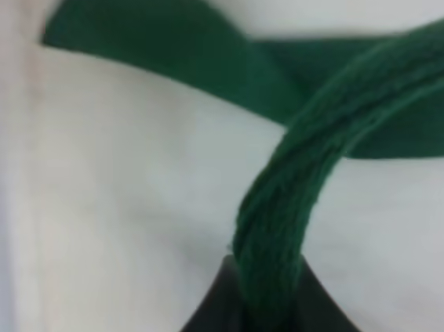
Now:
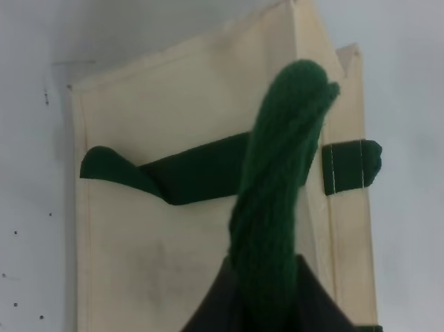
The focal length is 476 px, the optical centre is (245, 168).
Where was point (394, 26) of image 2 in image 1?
out of view
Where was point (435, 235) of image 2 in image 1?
out of view
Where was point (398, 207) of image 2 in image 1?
out of view
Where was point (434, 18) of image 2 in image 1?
out of view
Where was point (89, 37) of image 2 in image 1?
out of view
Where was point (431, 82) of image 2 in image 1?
out of view
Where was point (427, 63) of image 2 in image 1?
out of view
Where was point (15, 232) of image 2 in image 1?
out of view
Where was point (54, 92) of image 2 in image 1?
out of view
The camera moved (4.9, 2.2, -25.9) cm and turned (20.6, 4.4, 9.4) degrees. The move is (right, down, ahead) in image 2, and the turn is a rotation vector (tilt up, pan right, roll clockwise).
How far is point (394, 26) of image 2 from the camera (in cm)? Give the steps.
In image 1: out of view, so can't triangulate
Depth by eye ~ 50.3 cm
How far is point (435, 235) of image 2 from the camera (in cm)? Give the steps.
In image 1: out of view, so can't triangulate
Depth by eye ~ 47.7 cm
